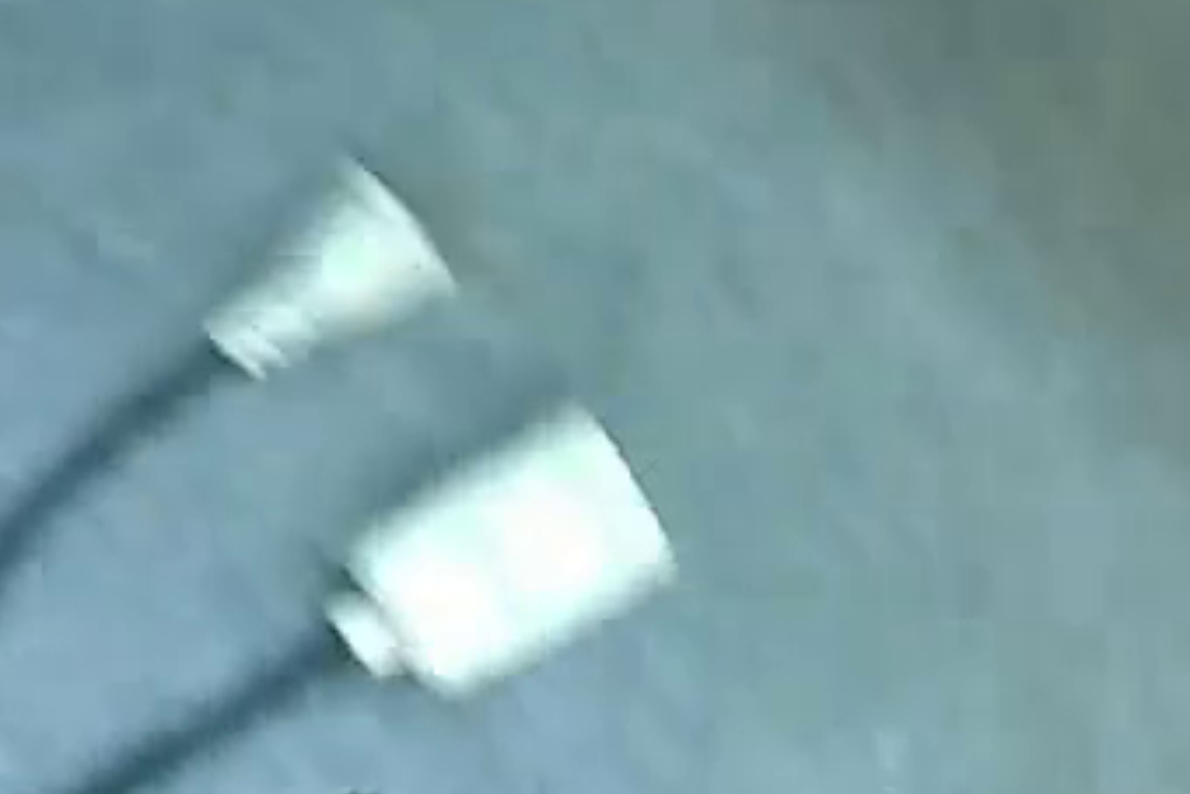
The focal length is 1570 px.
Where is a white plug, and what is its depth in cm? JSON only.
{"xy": [540, 543], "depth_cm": 28.6}
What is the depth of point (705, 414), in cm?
30.5
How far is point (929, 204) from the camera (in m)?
0.320
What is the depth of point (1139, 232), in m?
0.335
